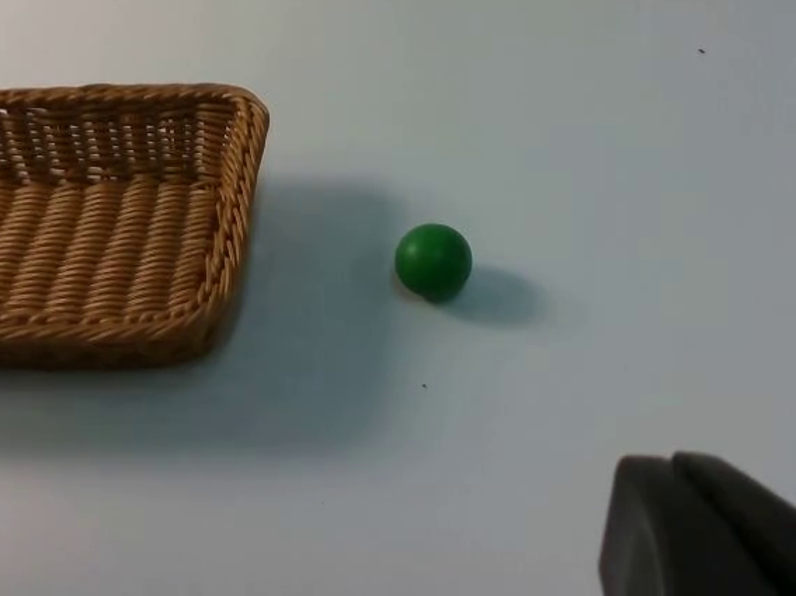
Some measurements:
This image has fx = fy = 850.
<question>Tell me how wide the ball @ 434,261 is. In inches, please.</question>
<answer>1.7 in</answer>
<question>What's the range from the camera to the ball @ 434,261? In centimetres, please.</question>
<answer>47.7 cm</answer>
